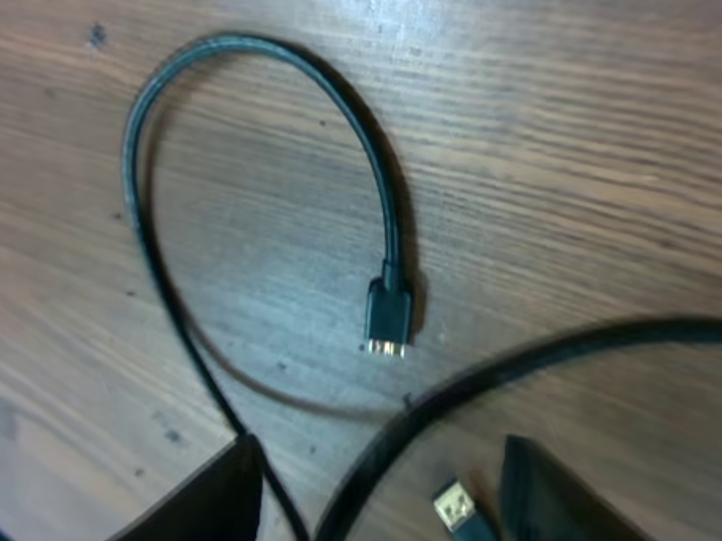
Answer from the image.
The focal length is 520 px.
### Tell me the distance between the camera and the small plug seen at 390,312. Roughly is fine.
The distance between the camera and the small plug seen at 390,312 comes out to 17 cm.

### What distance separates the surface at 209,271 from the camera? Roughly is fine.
From the lens, the surface at 209,271 is about 21 cm away.

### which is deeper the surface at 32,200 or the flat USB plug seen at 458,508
Of the surface at 32,200 and the flat USB plug seen at 458,508, the more remote from the camera is the surface at 32,200.

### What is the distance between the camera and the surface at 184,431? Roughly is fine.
In camera coordinates, the surface at 184,431 has a depth of 26 cm.

